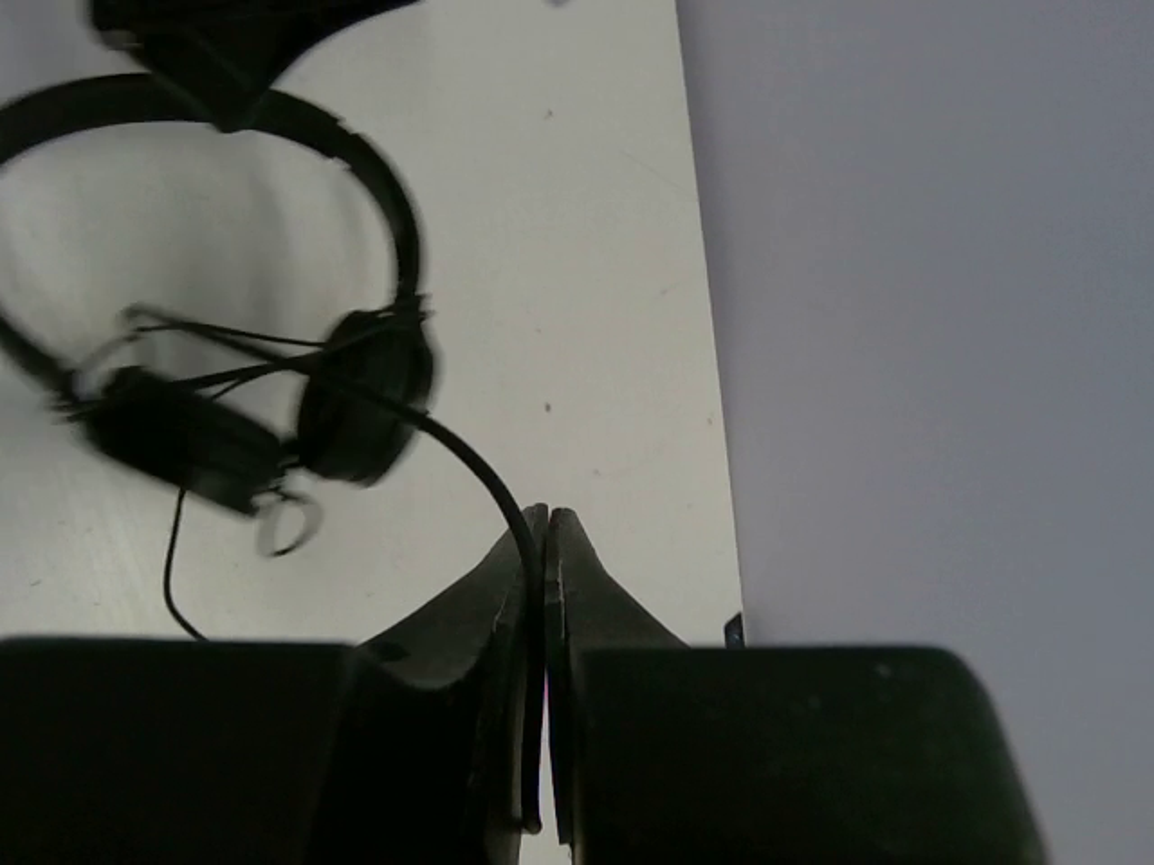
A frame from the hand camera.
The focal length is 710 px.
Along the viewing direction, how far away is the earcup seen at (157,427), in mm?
240 mm
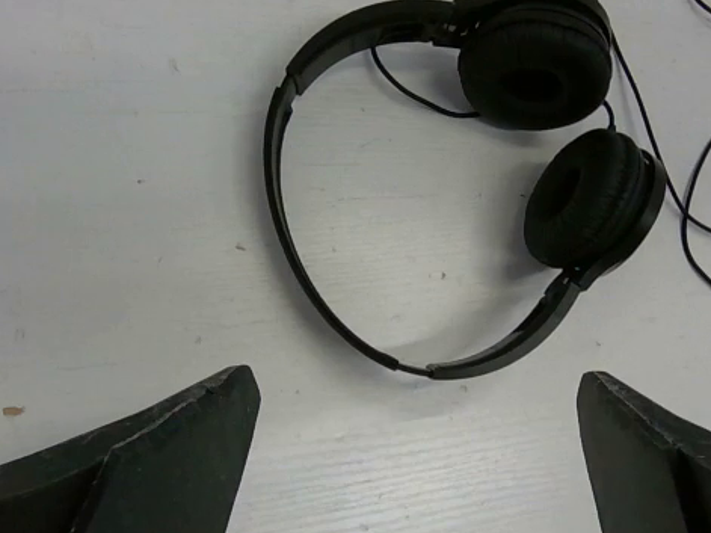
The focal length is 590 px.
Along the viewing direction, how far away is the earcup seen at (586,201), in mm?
258 mm
